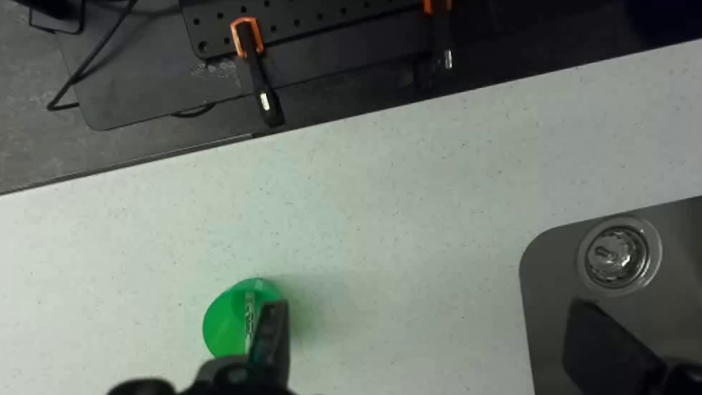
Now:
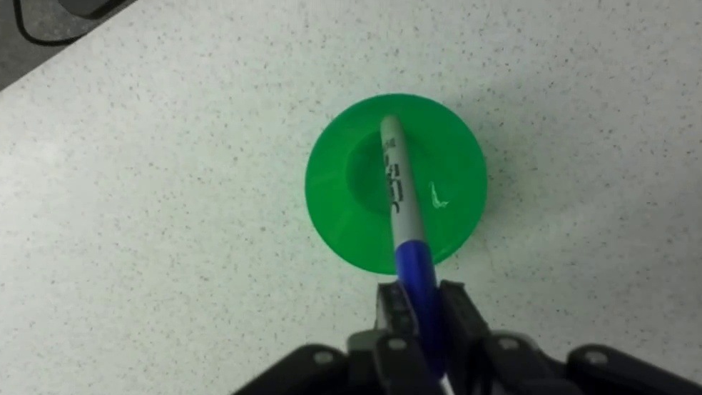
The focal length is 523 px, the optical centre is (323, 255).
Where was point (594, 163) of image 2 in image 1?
[364, 314]
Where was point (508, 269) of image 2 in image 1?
[311, 357]
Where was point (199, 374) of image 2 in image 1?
[119, 377]
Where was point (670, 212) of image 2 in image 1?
[396, 347]
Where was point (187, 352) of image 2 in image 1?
[116, 362]
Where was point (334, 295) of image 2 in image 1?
hidden
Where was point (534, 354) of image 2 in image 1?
on the gripper
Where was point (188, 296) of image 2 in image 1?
[125, 331]
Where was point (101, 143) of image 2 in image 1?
[96, 233]
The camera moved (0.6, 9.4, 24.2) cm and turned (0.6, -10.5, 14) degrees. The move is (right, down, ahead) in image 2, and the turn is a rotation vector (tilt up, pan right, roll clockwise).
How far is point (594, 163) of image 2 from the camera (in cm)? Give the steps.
In image 1: (364, 314)
Lens distortion: small
Corrected for the turn = (364, 314) rotated by (-0.6, 10.5, -14) degrees = (477, 298)
Shift in y = 298 − 163 = 135 px
Pixels from centre = 298 − 255 = 43 px
Depth = (focal length × move down − pixels from centre × move ahead) / shift = (523 × 9.4 − 43 × 24.2) / 135 = (4916.2 − 1040.6) / 135 = 3875.6 / 135 = 28.7 cm
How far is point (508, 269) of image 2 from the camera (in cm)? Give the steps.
In image 1: (311, 357)
Lens distortion: small
Corrected for the turn = (311, 357) rotated by (-0.6, 10.5, -14) degrees = (433, 352)
Shift in y = 352 − 269 = 83 px
Pixels from centre = 352 − 255 = 97 px
Depth = (focal length × move down − pixels from centre × move ahead) / shift = (523 × 9.4 − 97 × 24.2) / 83 = (4916.2 − 2347.4) / 83 = 2568.8 / 83 = 30.9 cm
